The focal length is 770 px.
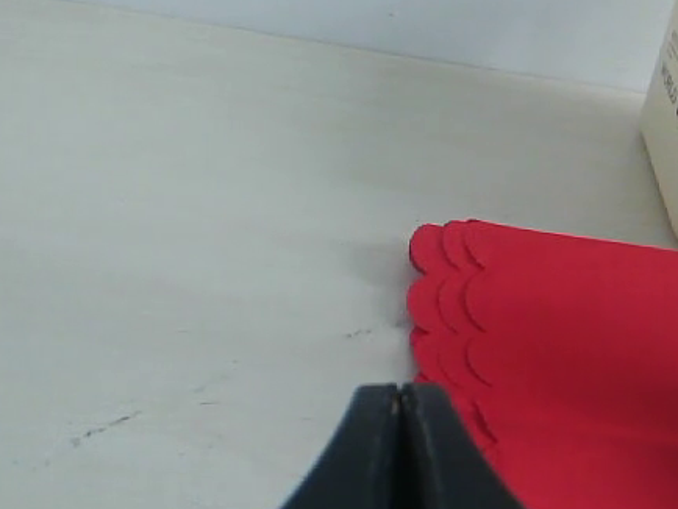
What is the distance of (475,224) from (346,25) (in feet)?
0.94

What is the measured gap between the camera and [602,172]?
52.5 cm

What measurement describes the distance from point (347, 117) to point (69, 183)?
0.20m

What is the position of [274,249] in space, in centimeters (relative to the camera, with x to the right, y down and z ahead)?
(-3.5, -0.3, 42.3)

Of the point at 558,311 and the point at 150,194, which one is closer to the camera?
the point at 558,311

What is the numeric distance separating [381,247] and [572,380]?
0.14m

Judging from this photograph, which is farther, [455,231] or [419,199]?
[419,199]

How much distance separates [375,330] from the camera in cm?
37.9

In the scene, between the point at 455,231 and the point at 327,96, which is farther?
the point at 327,96

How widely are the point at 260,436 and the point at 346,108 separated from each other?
0.30 metres

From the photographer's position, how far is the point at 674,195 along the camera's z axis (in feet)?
1.54

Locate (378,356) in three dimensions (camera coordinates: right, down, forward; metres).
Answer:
(0.019, 0.048, 0.364)

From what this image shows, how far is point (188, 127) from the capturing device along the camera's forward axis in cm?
51.7

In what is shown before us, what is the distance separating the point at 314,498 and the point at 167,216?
1.210ft

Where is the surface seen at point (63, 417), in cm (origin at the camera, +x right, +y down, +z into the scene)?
(-11.0, 6.6, 32.4)

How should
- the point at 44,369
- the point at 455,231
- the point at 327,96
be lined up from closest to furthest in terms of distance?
the point at 44,369 → the point at 455,231 → the point at 327,96

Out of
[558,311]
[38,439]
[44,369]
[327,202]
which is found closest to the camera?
[38,439]

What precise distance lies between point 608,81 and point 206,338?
1.454 feet

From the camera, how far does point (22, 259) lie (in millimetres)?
398

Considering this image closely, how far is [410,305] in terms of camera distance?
383 mm

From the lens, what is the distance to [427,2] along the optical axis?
2.041 ft

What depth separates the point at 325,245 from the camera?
16.93 inches

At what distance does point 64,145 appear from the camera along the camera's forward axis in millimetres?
485
